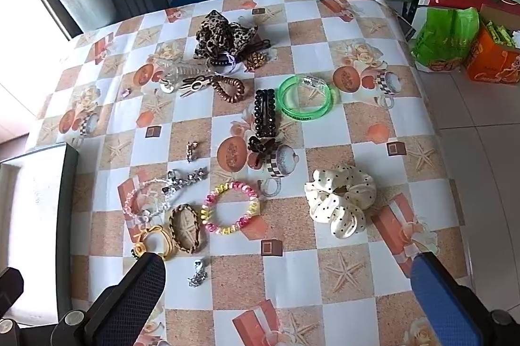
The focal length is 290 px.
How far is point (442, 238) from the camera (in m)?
0.319
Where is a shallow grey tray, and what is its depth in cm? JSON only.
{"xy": [40, 218], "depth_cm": 35.0}
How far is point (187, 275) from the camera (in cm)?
32.6
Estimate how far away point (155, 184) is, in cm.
37.4
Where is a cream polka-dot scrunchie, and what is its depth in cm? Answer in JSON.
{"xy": [337, 194], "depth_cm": 32.4}
